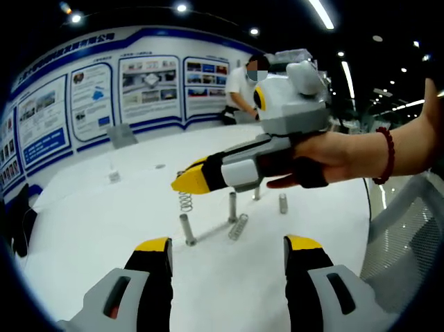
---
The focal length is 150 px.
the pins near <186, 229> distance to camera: 187 millimetres
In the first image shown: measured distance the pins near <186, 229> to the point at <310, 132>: 191 millimetres
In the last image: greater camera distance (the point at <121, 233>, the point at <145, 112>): The point at <145, 112>
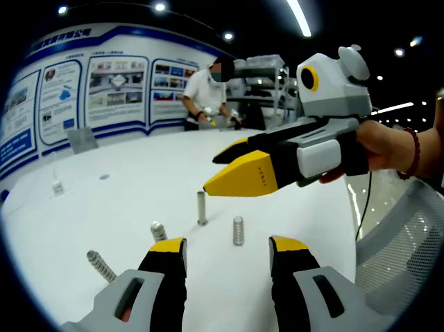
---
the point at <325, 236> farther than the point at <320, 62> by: 108 millimetres
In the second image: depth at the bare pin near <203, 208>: 212 millimetres
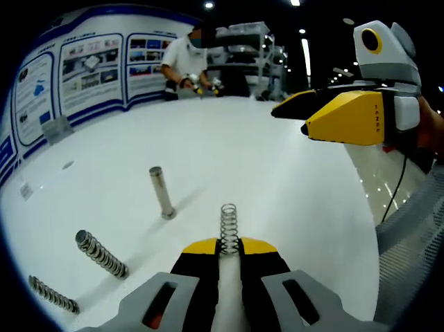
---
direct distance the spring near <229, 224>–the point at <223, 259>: 39 millimetres
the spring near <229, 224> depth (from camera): 141 millimetres
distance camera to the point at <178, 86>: 1137 millimetres
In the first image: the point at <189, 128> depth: 2338 millimetres
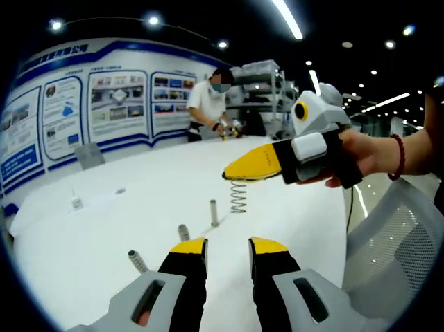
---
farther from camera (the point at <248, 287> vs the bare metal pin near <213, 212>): The bare metal pin near <213, 212>
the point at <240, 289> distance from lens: 144 millimetres
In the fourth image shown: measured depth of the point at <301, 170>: 127 millimetres
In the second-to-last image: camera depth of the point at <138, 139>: 331 millimetres
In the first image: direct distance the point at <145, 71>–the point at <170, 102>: 643 millimetres
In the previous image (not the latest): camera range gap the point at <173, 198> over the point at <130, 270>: 83 millimetres
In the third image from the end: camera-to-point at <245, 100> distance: 2381 millimetres
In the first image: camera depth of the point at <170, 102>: 1967 millimetres
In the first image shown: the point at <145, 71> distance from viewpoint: 1524 millimetres
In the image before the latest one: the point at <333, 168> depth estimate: 245 millimetres
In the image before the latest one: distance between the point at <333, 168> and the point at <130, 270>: 358 millimetres
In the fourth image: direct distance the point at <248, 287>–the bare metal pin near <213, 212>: 150 millimetres
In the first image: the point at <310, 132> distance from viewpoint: 119 millimetres
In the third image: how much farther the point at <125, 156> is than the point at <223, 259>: 144 millimetres
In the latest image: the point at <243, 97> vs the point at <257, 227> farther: The point at <243, 97>
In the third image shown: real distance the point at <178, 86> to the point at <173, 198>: 1299 millimetres
